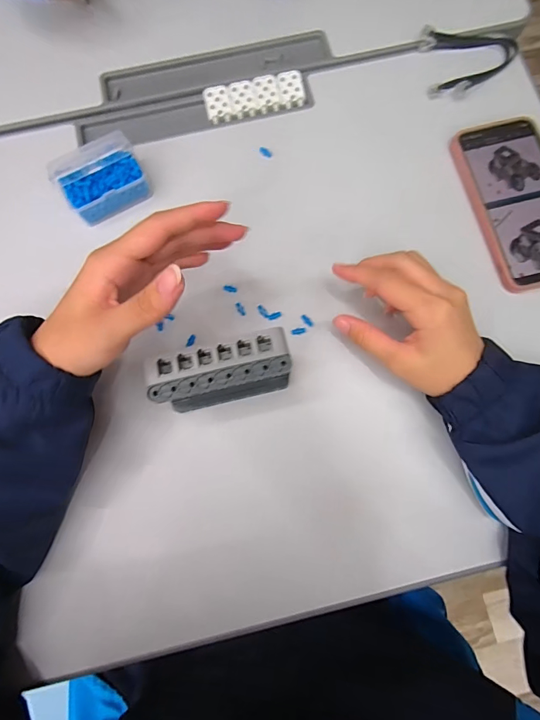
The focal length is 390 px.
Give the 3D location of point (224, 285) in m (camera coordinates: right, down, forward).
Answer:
(-0.042, -0.068, 0.355)

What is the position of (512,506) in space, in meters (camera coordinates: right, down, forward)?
(0.170, 0.103, 0.273)

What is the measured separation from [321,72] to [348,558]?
0.46 meters

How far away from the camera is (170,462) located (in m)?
0.33

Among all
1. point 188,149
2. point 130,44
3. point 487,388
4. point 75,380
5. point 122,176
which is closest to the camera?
point 75,380

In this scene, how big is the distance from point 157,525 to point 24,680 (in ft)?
0.47

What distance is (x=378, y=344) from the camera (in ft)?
0.98

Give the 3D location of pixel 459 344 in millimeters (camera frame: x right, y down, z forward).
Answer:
(133, -11, 273)

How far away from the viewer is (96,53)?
1.463 ft

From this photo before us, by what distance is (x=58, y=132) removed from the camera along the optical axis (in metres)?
0.39

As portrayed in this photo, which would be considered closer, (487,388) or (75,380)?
(75,380)

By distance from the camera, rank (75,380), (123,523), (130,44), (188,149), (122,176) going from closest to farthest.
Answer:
(75,380)
(123,523)
(122,176)
(188,149)
(130,44)

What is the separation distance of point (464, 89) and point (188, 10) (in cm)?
31.9

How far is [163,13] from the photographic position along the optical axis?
0.44 meters

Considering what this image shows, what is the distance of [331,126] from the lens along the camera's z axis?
39.2cm

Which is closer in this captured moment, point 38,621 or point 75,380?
point 75,380

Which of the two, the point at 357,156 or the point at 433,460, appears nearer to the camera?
the point at 433,460

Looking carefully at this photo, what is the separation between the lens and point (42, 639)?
29.9 centimetres

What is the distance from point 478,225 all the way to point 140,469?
37.0 centimetres

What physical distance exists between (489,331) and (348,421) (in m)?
0.16

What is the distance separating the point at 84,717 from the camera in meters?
0.41

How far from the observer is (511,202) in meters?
0.36

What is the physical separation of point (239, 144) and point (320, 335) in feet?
0.69
